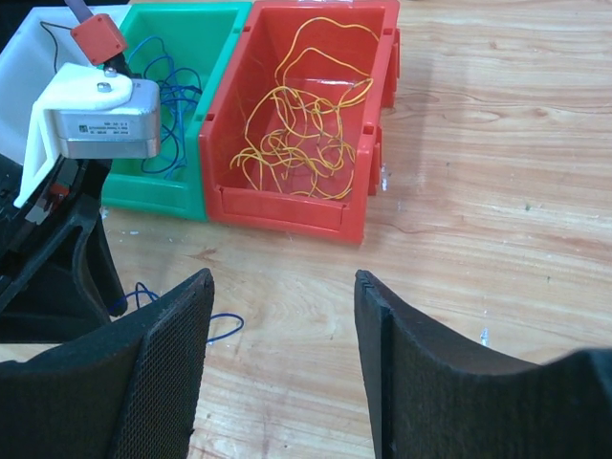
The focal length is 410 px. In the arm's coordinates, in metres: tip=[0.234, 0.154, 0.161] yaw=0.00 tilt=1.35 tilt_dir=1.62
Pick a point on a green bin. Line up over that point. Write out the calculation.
Green bin: pixel (199, 28)
Where the gripper would land: (339, 356)
Offset right in the image ≈ -0.106 m
Offset up in the image ≈ 0.274 m
Image right, in the arm's axes = (cos(yaw), sin(yaw)) = (cos(0.00), sin(0.00)) = (1.000, 0.000)
Image up, in the arm's axes = (-sin(yaw), cos(yaw)) = (0.000, 1.000)
Move = offset right × image right + offset up × image up = -0.106 × (1.000, 0.000) + 0.274 × (0.000, 1.000) = (-0.106, 0.274) m
Goal = tip + move = (0.234, 0.154) + (-0.106, 0.274) = (0.128, 0.428) m
Length of the move = √((-0.106)² + 0.274²) = 0.294 m
Lined up to begin with (within 0.02 m)? 0.294 ≥ 0.02, so no
